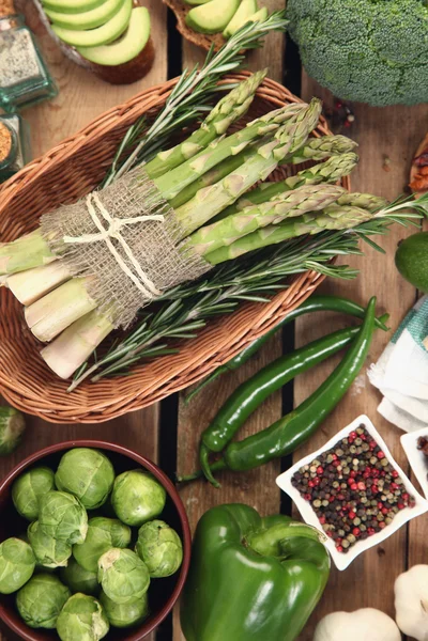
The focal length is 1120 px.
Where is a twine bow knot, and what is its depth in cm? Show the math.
Location: (119, 237)
Edge pixels: (86, 199), (158, 295)
Apparent size = √((158 − 86)² + (295 − 199)²) = 120 px
True size ≈ 6.7 cm
Depth = focal length × true size ÷ apparent size = 1120 × 6.7 ÷ 120 = 62.5 cm
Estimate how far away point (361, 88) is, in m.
0.643
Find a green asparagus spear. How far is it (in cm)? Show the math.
Location: (293, 231)
Edge pixels: (205, 256), (368, 212)
Apparent size = √((368 − 205)² + (256 − 212)²) = 169 px
True size ≈ 9.4 cm
Depth = focal length × true size ÷ apparent size = 1120 × 9.4 ÷ 169 = 62.3 cm
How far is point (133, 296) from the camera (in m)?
0.621
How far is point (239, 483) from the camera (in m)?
0.699
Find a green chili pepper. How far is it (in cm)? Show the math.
Location: (299, 311)
Edge pixels: (185, 399), (352, 300)
Apparent size = √((352 − 185)² + (399 − 300)²) = 194 px
True size ≈ 11.9 cm
Depth = focal length × true size ÷ apparent size = 1120 × 11.9 ÷ 194 = 68.7 cm
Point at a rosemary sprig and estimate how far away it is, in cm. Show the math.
Location: (192, 94)
Edge pixels: (102, 184), (284, 11)
Apparent size = √((284 − 102)² + (184 − 11)²) = 251 px
True size ≈ 14.3 cm
Depth = focal length × true size ÷ apparent size = 1120 × 14.3 ÷ 251 = 63.8 cm
